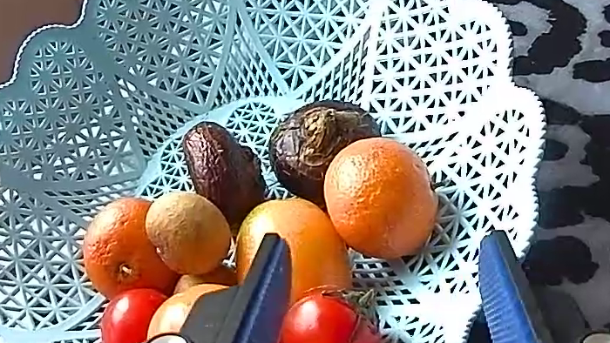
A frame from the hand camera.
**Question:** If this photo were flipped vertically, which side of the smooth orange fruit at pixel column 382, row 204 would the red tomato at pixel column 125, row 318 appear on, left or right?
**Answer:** left

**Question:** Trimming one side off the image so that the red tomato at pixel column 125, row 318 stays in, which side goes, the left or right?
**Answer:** right

